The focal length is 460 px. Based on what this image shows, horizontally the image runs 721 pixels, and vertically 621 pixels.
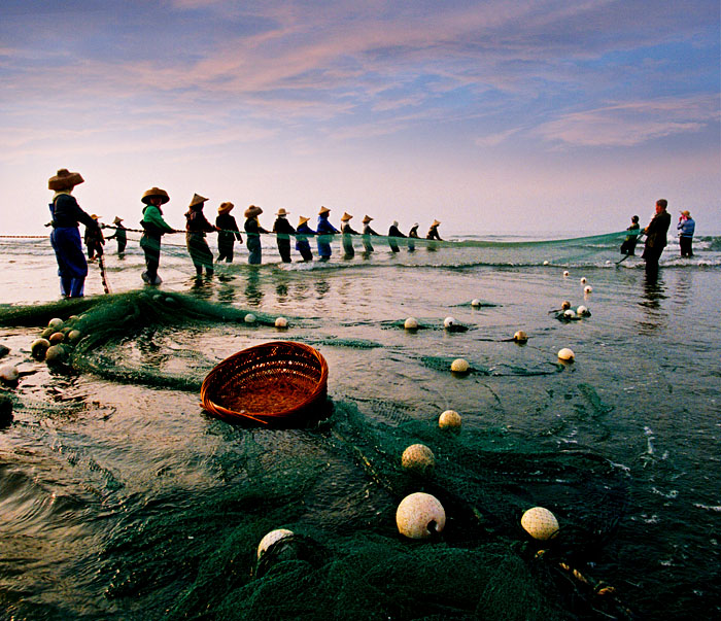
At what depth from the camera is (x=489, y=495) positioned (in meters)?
2.66

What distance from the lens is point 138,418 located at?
3889mm

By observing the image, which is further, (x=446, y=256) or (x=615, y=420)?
(x=446, y=256)

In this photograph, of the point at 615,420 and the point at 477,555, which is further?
the point at 615,420

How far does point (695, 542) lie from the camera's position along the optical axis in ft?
7.84

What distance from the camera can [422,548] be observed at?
2178 millimetres

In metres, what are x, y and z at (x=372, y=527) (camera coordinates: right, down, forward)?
(0.06, 1.19, 2.51)

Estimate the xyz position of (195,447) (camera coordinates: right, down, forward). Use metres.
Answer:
(-1.22, 1.01, 3.40)

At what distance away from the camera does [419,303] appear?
10.1 meters

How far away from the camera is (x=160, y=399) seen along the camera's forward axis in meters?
4.36

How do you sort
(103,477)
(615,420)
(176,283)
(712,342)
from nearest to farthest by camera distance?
1. (103,477)
2. (615,420)
3. (712,342)
4. (176,283)

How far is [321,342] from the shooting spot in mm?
6348

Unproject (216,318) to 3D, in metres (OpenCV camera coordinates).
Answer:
(-2.40, 0.14, 7.66)

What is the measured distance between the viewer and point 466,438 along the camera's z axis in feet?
11.3

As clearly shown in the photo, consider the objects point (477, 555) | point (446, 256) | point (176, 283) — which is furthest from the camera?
point (446, 256)

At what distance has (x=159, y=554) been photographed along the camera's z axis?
90.0 inches

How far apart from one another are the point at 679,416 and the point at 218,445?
3767 mm

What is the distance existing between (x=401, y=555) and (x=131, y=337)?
5804 mm

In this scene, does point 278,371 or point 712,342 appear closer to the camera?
point 278,371

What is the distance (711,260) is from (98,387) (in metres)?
24.9

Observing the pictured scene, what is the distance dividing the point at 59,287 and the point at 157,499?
1283 cm

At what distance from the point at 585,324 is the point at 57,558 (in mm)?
7404

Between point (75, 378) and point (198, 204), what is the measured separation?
33.3 feet
